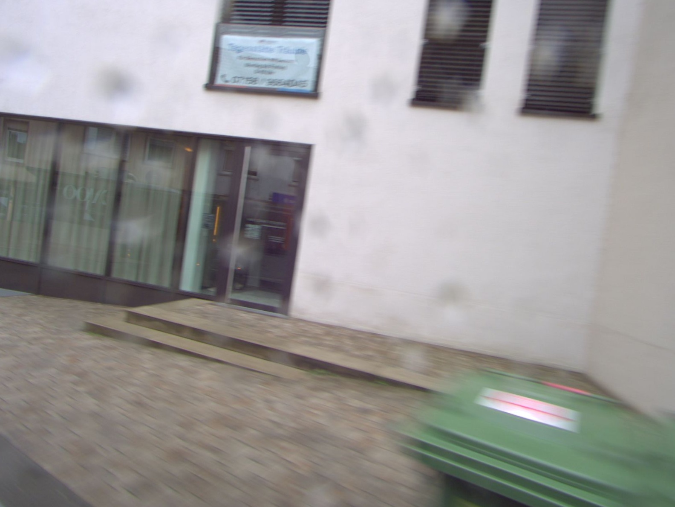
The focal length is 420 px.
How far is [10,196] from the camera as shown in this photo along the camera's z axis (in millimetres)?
8616

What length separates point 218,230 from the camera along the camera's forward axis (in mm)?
9048

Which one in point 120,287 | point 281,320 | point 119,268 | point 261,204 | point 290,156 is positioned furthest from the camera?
point 261,204

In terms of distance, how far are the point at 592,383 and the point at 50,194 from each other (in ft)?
31.0

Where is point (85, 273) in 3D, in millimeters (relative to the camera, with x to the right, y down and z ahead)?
(-4855, 366, 8060)

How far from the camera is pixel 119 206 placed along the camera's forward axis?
770 centimetres

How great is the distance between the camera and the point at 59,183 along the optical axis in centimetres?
834

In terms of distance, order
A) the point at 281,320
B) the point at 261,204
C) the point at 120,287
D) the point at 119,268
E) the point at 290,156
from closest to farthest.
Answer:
the point at 281,320 < the point at 290,156 < the point at 120,287 < the point at 119,268 < the point at 261,204

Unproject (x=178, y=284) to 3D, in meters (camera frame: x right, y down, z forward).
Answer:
(-2.80, 0.52, 7.39)

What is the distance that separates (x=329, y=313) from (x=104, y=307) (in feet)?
13.1

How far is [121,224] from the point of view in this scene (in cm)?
805

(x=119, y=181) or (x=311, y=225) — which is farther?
(x=119, y=181)

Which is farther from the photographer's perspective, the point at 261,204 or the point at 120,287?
the point at 261,204

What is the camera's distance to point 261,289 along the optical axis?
1046cm

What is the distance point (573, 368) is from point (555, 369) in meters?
0.26

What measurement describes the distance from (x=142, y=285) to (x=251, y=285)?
3.51m

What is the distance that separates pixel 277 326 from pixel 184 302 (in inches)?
71.5

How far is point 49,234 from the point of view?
8.00m

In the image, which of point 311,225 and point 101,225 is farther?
point 101,225

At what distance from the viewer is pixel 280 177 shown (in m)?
11.1

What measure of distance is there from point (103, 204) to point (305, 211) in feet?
13.9

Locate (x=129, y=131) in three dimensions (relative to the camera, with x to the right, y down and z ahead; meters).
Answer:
(-3.84, -2.16, 7.80)

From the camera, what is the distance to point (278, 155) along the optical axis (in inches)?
282
